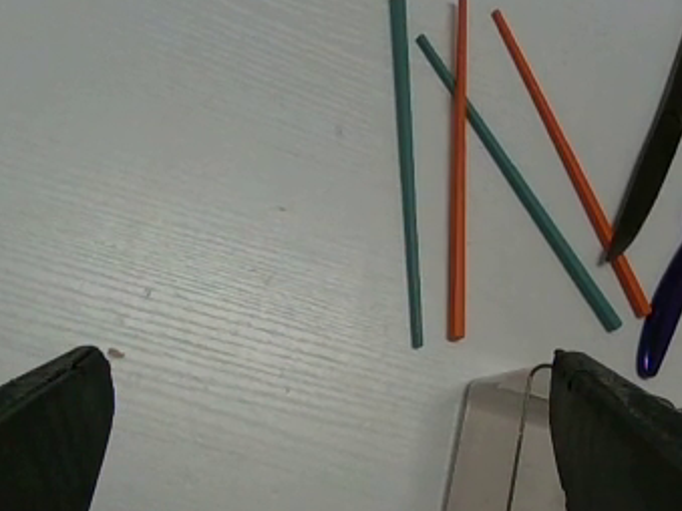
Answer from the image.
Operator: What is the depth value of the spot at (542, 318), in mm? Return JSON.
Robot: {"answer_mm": 408}
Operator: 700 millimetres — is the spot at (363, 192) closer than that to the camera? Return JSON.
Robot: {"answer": true}
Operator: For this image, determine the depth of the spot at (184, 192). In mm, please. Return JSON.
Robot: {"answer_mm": 365}
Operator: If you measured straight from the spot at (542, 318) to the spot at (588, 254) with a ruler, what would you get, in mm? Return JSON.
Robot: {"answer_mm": 48}
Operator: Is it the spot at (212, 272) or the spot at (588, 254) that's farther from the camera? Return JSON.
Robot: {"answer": "spot at (588, 254)"}
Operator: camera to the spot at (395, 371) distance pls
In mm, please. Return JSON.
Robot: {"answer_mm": 376}
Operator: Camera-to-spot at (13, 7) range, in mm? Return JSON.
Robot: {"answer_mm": 361}
